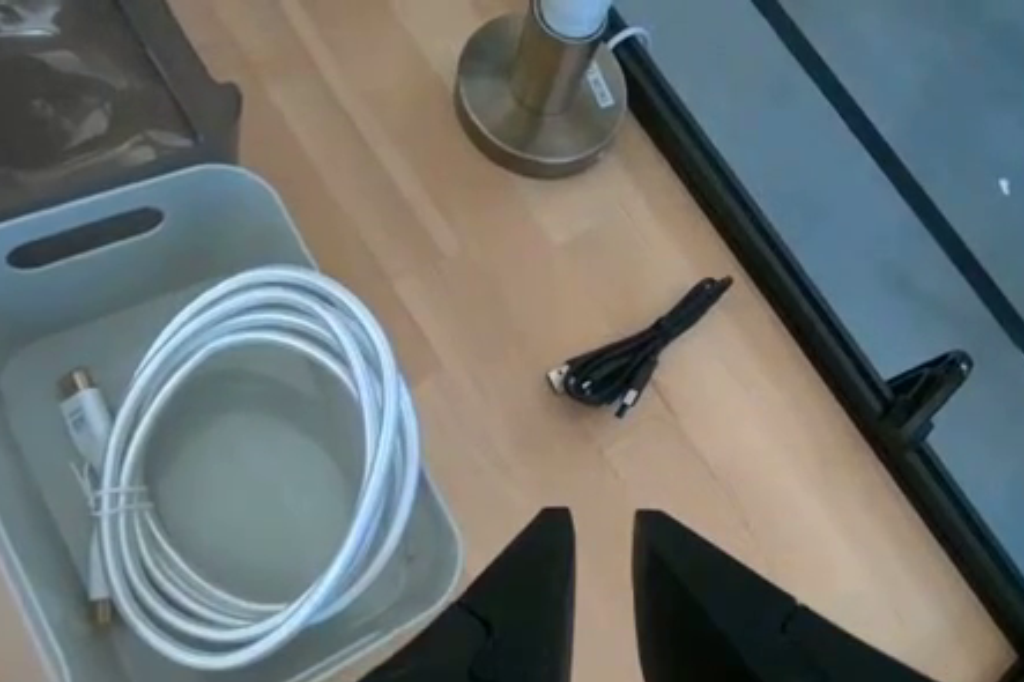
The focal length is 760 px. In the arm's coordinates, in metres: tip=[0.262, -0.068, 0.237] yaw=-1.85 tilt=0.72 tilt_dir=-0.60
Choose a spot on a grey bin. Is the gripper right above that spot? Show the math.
Grey bin: pixel (45, 297)
Where the gripper would land: (416, 621)
Gap right in the picture: about -0.161 m
Gap up in the picture: about 0.122 m
Picture right, in the arm's axes = (cos(yaw), sin(yaw)) = (cos(-1.85), sin(-1.85)) = (-0.276, -0.961)
Picture up, in the arm's axes = (-sin(yaw), cos(yaw)) = (0.961, -0.276)
Move = gap right * picture right + gap up * picture up = -0.161 * (-0.276, -0.961) + 0.122 * (0.961, -0.276) = (0.162, 0.121) m
Goal = tip + move = (0.262, -0.068) + (0.162, 0.121) = (0.424, 0.053) m
Length of the move = sqrt(0.162^2 + 0.121^2) = 0.202 m
Lined up (within 0.02 m)? 0.202 >= 0.02, so no
